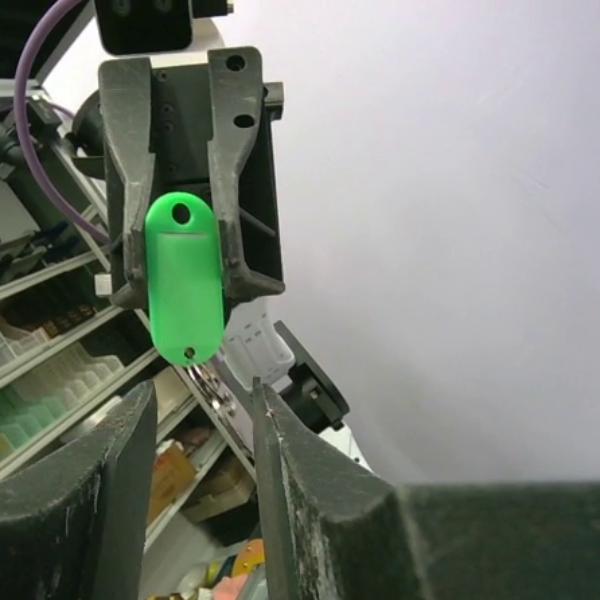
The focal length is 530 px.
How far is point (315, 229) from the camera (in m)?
0.710
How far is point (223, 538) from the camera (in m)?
3.064
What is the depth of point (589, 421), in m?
0.640
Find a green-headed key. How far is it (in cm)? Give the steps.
Position in the image: (182, 229)
Edge pixels: (180, 192), (188, 363)
Span in the image = √((188 - 180)² + (363 - 192)²) = 171 px
Physical span ≈ 4.9 cm
Depth = focal length · physical span / span in the image = 530 · 4.9 / 171 = 15.2 cm
